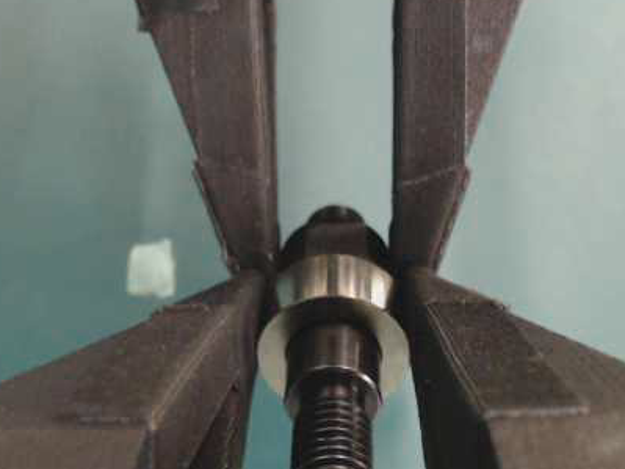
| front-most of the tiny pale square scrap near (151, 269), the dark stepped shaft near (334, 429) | the dark stepped shaft |
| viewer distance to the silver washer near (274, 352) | 16 centimeters |
